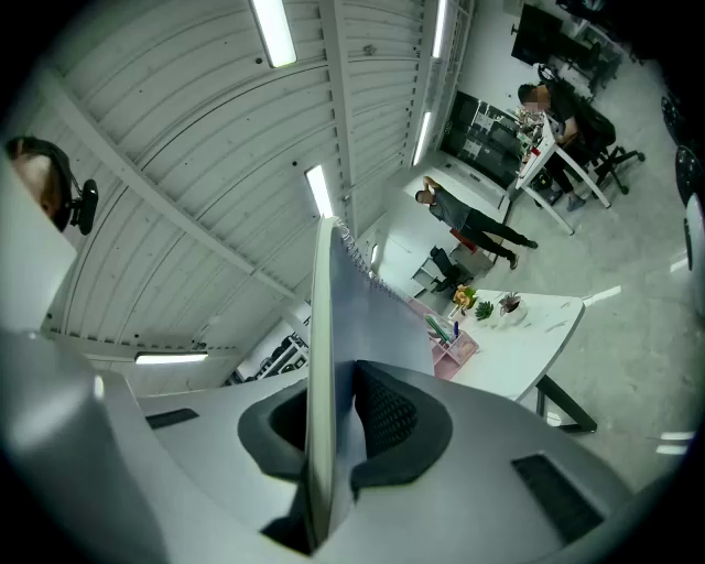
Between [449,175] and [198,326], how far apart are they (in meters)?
6.293

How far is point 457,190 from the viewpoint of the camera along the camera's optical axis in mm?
3366

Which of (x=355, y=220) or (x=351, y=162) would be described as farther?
(x=355, y=220)

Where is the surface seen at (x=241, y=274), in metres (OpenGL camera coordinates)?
(-1.638, 0.062, -2.236)

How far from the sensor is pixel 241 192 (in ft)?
4.821

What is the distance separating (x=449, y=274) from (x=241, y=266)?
3.743m

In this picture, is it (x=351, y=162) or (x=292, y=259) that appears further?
(x=292, y=259)

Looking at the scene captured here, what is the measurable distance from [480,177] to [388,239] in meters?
3.324

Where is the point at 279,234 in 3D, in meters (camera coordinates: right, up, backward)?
(-1.073, 0.673, -2.331)

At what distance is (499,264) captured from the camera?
2304 mm

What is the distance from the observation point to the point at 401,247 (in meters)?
4.857

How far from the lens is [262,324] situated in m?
3.524

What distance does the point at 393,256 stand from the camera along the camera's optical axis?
17.789 ft

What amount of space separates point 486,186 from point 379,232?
340.6 cm

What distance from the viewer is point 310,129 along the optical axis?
150.4 cm

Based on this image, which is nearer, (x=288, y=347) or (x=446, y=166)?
(x=288, y=347)

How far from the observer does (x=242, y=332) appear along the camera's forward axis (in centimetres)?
318.1
